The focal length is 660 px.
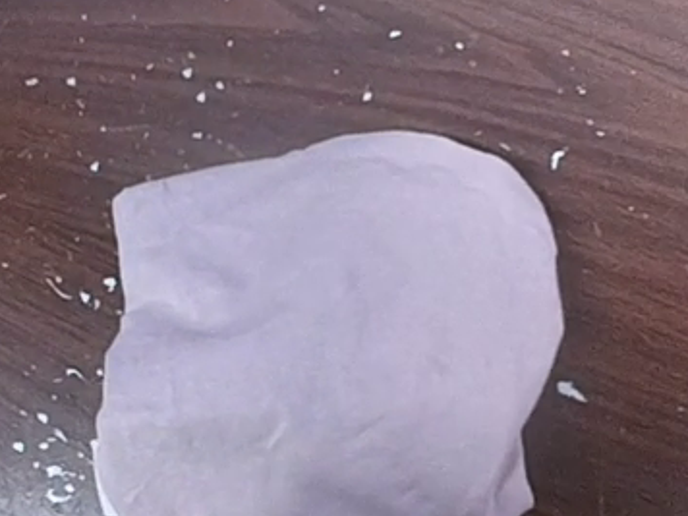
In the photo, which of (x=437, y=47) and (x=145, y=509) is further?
(x=437, y=47)

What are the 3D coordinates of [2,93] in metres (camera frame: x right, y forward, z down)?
(-0.131, 0.227, -0.066)

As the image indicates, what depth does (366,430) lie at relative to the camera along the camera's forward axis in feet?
0.465

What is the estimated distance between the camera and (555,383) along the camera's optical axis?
0.560 feet

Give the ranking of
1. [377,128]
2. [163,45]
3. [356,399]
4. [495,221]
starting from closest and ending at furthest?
[356,399]
[495,221]
[377,128]
[163,45]

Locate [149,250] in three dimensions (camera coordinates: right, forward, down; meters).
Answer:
(-0.054, 0.179, -0.002)

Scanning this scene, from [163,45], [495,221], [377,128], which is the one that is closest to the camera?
[495,221]

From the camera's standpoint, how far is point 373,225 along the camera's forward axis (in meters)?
0.163

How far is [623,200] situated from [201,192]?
12.3 cm

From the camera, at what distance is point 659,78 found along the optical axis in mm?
193

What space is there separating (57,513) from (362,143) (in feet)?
0.470

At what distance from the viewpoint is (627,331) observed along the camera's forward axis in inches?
6.77

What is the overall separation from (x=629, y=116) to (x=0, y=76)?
9.01 inches

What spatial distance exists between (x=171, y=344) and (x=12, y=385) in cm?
7.7

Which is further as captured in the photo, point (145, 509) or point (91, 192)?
point (91, 192)

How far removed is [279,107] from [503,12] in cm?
8.2

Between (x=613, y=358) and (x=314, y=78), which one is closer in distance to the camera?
(x=613, y=358)

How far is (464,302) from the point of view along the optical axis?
0.153 m

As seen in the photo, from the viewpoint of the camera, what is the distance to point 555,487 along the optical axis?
0.163 metres

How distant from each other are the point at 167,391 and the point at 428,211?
0.253 feet

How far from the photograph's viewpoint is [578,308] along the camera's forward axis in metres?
0.176

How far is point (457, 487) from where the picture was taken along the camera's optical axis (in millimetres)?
140

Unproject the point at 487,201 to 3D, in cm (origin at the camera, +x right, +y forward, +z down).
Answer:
(3.7, 16.6, -1.5)
